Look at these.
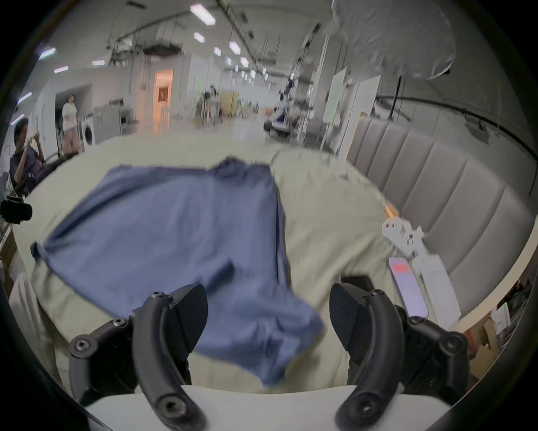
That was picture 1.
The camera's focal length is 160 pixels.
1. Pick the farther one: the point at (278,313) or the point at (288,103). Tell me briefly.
The point at (288,103), it's more distant.
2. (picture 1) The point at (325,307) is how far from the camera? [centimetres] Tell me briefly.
It's about 20.9 centimetres away.
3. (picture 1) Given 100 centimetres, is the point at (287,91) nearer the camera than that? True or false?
false
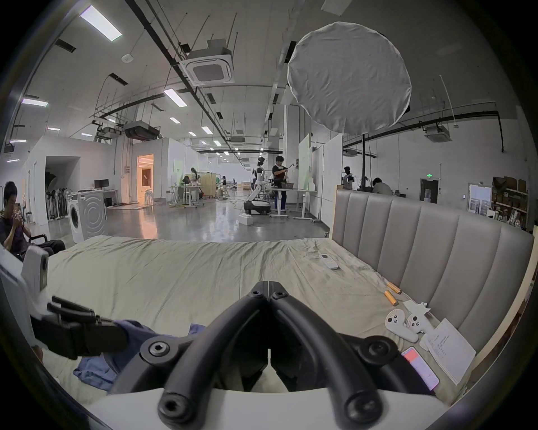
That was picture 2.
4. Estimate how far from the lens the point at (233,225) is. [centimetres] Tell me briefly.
Roughly 329.5 centimetres from the viewpoint.
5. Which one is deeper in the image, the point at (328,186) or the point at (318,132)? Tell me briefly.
Probably the point at (318,132).
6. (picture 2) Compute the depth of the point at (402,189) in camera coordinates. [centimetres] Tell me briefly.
Looks like 563.2 centimetres.
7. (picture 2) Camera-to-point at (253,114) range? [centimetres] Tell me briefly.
Roughly 662.9 centimetres.
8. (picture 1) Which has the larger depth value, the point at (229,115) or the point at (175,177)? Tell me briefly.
The point at (229,115) lies farther out.
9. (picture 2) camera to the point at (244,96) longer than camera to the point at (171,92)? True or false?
true
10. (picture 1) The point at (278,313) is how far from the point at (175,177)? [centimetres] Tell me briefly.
It comes to 46.1 centimetres.
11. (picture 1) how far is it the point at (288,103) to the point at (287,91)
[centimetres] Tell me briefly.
Somewhere around 32.5 centimetres.
